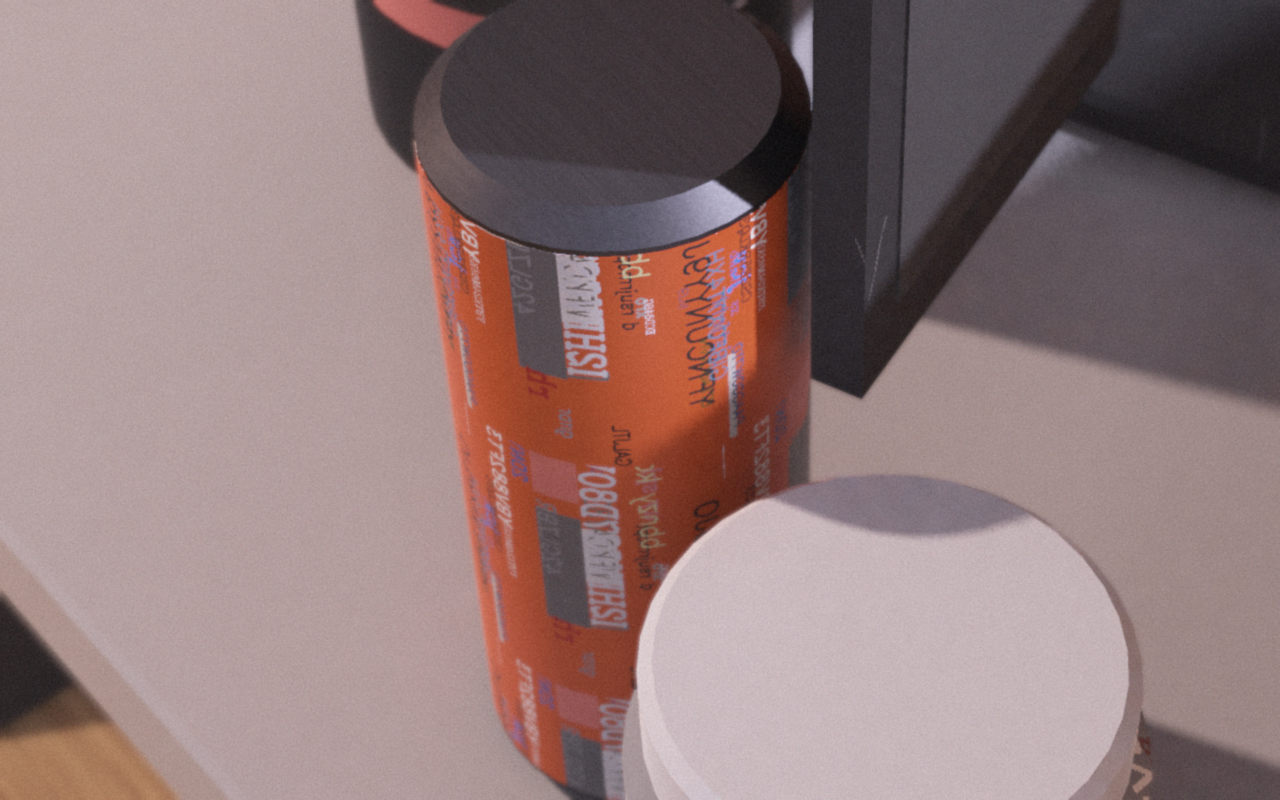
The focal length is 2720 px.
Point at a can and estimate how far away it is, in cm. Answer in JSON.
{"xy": [612, 326], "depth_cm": 35.4}
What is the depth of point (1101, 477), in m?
0.484
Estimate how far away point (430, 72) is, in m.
0.367
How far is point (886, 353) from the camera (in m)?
0.372
